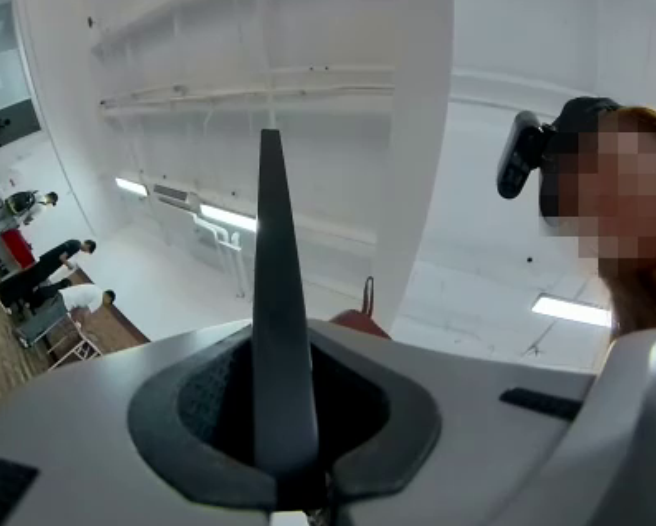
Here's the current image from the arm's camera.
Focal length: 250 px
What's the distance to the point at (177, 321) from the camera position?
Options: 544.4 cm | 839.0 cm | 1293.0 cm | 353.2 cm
353.2 cm
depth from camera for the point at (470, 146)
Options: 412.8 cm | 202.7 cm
202.7 cm
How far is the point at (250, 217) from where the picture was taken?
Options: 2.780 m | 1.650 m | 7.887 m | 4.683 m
2.780 m
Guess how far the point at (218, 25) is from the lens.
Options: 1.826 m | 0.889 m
1.826 m
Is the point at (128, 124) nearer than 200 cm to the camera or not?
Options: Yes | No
No
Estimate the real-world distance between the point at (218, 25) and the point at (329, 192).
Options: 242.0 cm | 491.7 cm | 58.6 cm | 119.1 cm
242.0 cm
